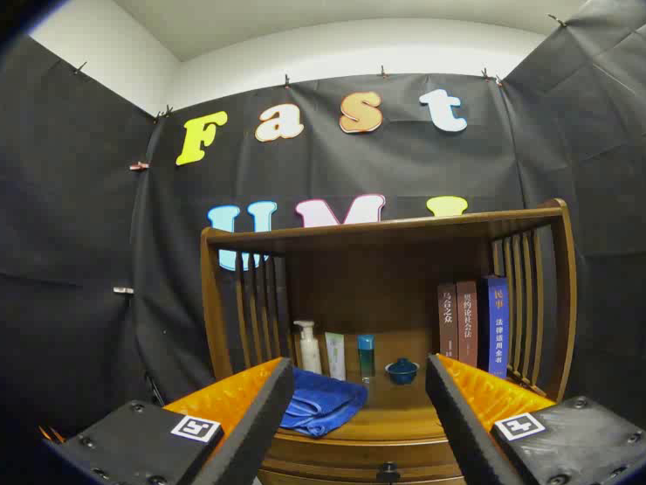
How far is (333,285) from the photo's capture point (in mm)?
735

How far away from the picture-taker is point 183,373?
1160 mm

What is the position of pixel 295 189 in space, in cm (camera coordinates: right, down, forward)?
(-12.3, -26.2, 121.6)

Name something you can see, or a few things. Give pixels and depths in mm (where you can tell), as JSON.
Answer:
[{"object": "folded blue towel", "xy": [320, 405], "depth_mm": 396}, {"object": "wooden cabinet", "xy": [391, 336], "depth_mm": 675}, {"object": "pump bottle", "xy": [305, 346], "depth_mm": 635}, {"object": "small dark knob", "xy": [389, 470]}, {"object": "small blue bowl", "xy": [402, 370], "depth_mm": 549}, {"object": "countertop", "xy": [399, 420], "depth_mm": 395}]

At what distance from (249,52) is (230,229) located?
65.06 inches

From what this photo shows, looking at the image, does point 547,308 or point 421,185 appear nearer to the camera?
point 547,308

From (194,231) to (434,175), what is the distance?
3.651 feet

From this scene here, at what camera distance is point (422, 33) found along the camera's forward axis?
1.456 m

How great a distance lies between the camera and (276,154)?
50.43 inches

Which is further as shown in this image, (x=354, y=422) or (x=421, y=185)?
(x=421, y=185)

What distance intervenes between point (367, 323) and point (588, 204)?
0.928 metres

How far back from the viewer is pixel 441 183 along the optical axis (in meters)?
1.107

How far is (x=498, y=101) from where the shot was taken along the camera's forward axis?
46.07 inches

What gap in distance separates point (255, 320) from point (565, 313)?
0.557m

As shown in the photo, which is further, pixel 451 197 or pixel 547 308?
pixel 451 197

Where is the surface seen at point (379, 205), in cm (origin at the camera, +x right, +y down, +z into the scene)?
(22.5, -17.0, 113.0)

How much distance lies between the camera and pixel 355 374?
64.9 centimetres

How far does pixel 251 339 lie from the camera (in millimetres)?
535
